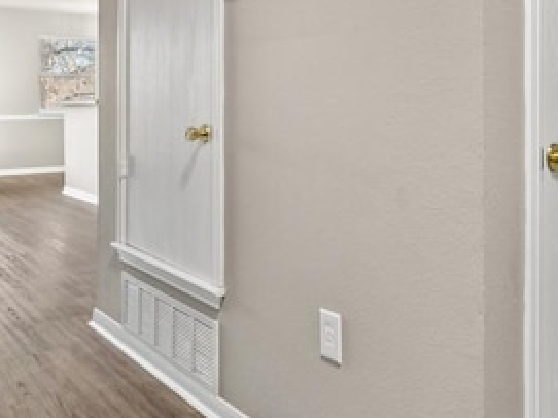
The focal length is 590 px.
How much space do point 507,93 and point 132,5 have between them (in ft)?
5.95

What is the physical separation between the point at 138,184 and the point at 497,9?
5.84 ft

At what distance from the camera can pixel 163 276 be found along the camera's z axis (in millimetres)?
2392

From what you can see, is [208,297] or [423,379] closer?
[423,379]

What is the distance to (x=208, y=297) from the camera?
214 cm

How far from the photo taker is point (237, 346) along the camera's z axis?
6.72 feet

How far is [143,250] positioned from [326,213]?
1200 mm

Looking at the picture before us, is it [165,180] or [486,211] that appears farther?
[165,180]

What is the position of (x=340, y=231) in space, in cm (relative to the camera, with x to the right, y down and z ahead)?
(17, 5, 157)

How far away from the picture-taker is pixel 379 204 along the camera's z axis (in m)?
1.44

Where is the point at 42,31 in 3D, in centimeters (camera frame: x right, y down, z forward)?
(-365, -277, 918)

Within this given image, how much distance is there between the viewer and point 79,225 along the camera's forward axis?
557 centimetres

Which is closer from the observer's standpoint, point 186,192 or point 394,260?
point 394,260

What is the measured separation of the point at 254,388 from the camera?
1985mm

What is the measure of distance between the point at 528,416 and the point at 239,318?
942 millimetres

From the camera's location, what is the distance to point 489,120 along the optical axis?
1208 millimetres

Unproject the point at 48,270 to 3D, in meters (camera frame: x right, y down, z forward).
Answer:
(-1.50, 0.37, 4.11)

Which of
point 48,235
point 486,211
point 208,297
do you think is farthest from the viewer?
point 48,235

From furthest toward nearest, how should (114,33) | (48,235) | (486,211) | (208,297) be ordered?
(48,235) → (114,33) → (208,297) → (486,211)

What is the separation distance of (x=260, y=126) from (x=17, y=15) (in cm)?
854

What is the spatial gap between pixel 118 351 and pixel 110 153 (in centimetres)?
88

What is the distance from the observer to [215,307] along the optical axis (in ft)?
7.01

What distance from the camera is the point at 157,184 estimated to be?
8.00 ft
